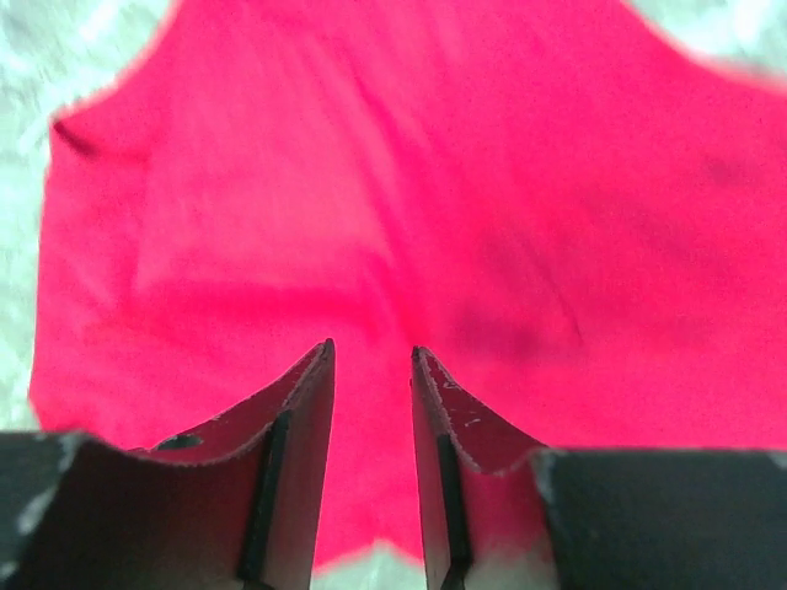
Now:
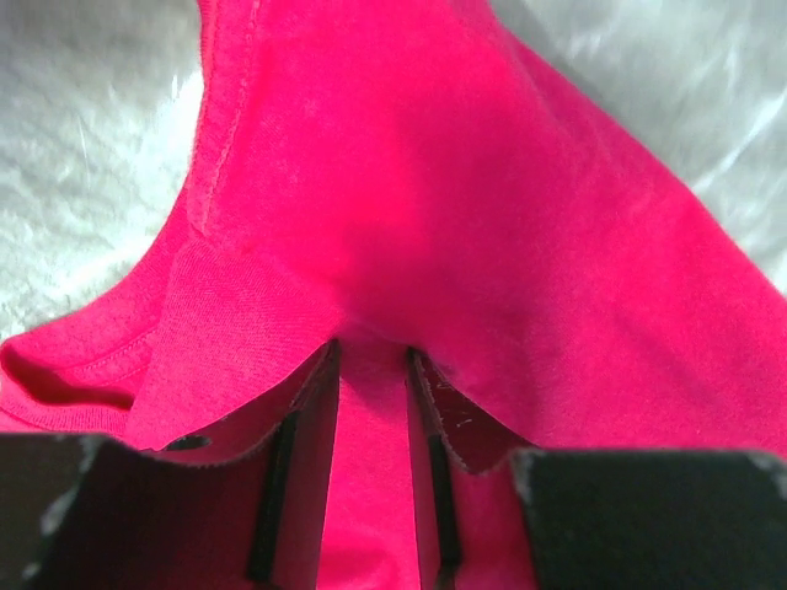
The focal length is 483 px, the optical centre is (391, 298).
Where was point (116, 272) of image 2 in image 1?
[121, 7]
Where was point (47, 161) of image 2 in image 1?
out of view
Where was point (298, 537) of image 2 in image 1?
on the gripper
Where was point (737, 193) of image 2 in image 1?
out of view
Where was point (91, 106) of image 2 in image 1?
out of view
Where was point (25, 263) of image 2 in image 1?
[52, 19]
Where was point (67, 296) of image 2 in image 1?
[86, 44]
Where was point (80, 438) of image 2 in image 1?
on the gripper
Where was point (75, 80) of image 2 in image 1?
out of view
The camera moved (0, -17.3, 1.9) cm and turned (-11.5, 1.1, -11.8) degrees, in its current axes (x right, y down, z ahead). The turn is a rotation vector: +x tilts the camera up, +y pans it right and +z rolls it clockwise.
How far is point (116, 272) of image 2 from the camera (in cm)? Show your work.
Same point in image 1: (121, 7)
Lens distortion: small
Corrected for the turn = (121, 7) rotated by (11.5, -1.1, 11.8) degrees = (148, -214)
Parallax in y = -214 − 272 = -486 px
Pixels from centre = -214 − 298 = -512 px
Depth = (focal length × move down − pixels from centre × move ahead) ÷ parallax = (483 × (-17.3) − (-512) × 1.9) ÷ (-486) = (-8355.9 − (-972.8)) ÷ (-486) = -7383.1 ÷ (-486) = 15.2 cm
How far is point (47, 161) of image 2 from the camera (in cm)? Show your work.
Same point in image 1: out of view, so can't triangulate
Estimated depth ≈ 13.5 cm
